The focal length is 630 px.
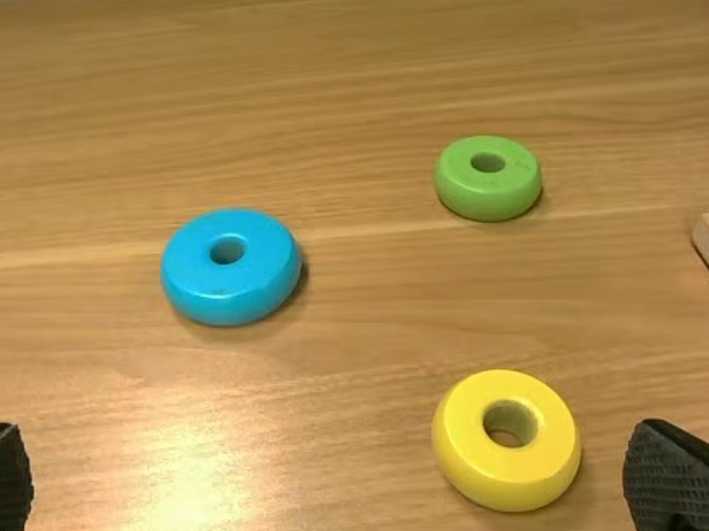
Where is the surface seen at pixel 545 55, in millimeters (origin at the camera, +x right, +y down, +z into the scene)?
(129, -143, 429)

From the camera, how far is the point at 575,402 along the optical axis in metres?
0.242

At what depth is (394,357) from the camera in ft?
0.847

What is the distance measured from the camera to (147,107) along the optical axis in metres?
0.404

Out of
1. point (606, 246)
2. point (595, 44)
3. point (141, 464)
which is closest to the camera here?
point (141, 464)

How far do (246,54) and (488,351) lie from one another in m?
0.300

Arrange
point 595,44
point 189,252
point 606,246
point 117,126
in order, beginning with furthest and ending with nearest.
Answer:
point 595,44 → point 117,126 → point 606,246 → point 189,252

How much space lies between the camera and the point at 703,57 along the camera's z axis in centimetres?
42.0

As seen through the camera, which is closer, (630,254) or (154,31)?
(630,254)

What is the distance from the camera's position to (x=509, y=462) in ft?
0.670

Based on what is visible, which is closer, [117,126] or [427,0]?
[117,126]

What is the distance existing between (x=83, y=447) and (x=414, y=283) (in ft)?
0.498

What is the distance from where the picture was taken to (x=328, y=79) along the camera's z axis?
41.9cm

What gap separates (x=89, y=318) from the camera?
0.278 metres

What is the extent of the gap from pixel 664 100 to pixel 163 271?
0.309 metres

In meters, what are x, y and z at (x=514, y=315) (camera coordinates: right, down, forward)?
(0.067, 0.021, 0.272)

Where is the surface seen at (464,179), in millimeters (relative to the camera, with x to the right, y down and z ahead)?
(53, -42, 308)

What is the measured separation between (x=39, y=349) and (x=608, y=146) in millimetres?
307

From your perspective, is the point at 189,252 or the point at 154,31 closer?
the point at 189,252

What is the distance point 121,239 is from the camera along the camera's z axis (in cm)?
31.4

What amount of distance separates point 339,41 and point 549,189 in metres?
0.210

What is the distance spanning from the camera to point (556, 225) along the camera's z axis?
31.1 centimetres

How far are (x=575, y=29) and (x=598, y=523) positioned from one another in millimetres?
360
